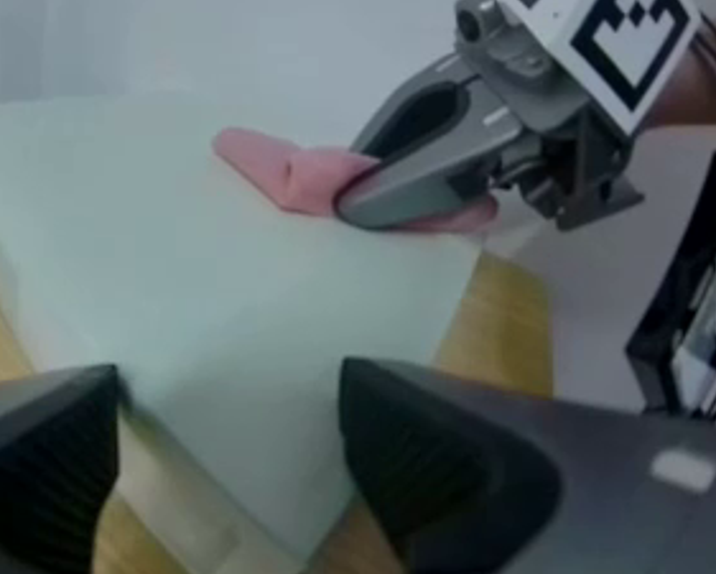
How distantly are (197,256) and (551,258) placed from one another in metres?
0.331

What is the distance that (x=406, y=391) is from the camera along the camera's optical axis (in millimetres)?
89

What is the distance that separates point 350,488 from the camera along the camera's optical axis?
103mm

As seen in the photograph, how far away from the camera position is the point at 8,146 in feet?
0.477

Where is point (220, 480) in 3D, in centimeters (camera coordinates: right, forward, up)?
(-3.0, 9.0, -4.9)

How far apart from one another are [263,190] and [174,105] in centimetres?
15.6

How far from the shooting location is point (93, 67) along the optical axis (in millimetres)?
448

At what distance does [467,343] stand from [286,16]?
349 mm

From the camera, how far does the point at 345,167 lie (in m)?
0.203

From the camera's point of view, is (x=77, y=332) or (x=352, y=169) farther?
(x=352, y=169)

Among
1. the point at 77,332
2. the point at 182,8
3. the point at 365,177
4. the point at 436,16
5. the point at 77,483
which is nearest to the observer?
the point at 77,483

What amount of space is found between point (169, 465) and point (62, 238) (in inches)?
3.78

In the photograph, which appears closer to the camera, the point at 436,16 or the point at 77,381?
the point at 77,381

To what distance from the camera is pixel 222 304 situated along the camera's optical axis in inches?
5.16

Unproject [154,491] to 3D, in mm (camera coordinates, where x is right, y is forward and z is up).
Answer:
(-60, 113, -70)

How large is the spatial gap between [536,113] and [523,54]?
2.9 centimetres

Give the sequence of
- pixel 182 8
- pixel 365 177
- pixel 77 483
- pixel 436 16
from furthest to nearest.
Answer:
1. pixel 182 8
2. pixel 436 16
3. pixel 365 177
4. pixel 77 483

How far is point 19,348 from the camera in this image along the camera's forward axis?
0.138m

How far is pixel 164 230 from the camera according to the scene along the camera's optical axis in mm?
153

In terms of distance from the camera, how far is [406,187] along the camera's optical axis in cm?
19.0

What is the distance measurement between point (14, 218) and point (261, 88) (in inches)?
13.17

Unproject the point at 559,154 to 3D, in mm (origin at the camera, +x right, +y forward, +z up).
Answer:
(101, 183, 58)

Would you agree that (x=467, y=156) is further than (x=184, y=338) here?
Yes
